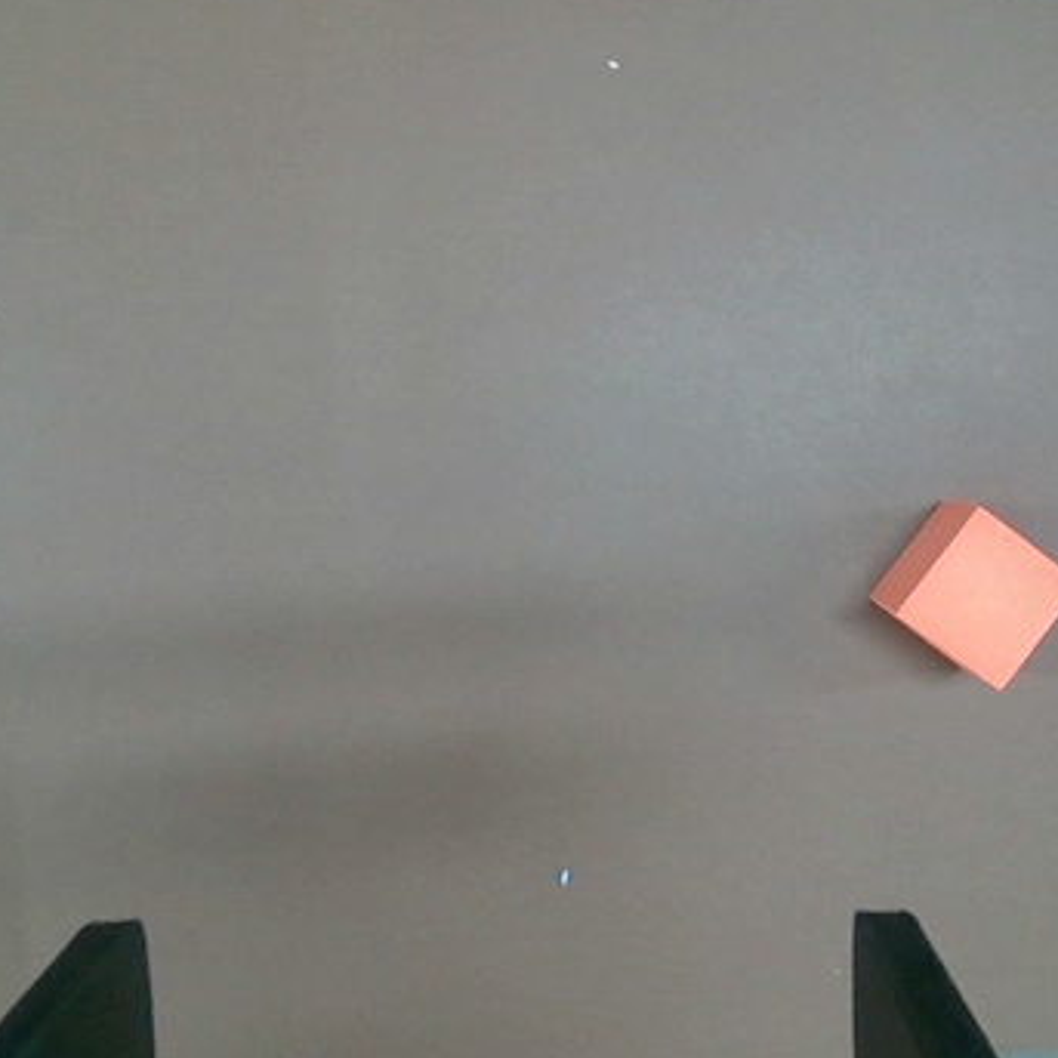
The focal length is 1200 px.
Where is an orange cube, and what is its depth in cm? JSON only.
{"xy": [976, 593], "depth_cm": 53.4}
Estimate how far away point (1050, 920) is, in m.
0.60
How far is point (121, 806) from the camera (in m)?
0.61
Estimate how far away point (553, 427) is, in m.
0.60
